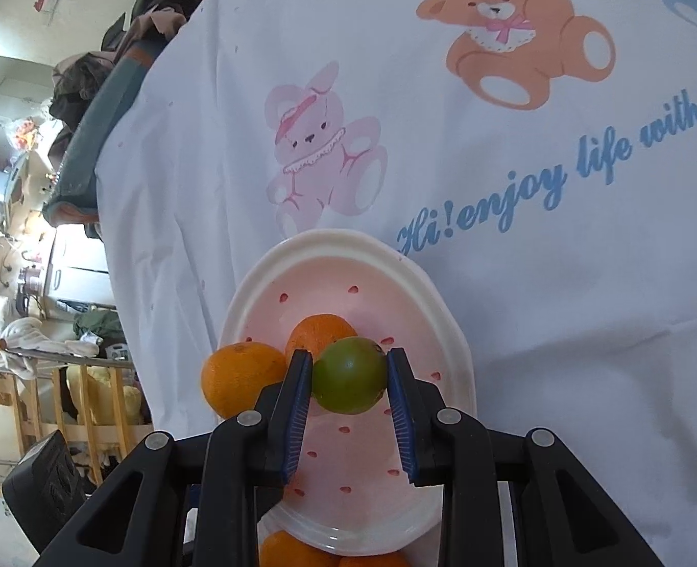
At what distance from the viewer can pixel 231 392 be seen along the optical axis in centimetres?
17.2

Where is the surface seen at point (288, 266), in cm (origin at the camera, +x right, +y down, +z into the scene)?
(-3.9, -1.1, 20.3)

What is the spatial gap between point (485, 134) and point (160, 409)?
0.400m

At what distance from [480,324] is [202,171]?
0.315 meters

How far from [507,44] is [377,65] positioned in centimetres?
9.3

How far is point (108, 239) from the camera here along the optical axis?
1.178ft

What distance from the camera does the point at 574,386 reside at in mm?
100

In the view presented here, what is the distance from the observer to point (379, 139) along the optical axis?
0.179 metres

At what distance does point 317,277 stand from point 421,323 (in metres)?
0.078

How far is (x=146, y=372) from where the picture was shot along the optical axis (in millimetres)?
338

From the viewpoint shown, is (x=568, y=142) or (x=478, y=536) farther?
(x=568, y=142)

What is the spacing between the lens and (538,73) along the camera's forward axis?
0.113 m

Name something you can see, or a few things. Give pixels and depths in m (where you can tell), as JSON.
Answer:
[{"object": "wooden rack", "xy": [55, 399]}, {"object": "lime", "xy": [349, 379], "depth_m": 0.115}, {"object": "plate", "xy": [341, 237], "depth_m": 0.171}]

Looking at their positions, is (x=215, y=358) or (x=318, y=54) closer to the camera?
(x=215, y=358)

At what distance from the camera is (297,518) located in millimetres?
164

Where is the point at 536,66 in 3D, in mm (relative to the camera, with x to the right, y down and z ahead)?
(99, -114, 114)

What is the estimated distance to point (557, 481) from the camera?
0.051 metres

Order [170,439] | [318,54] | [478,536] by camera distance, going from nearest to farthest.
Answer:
[478,536]
[170,439]
[318,54]
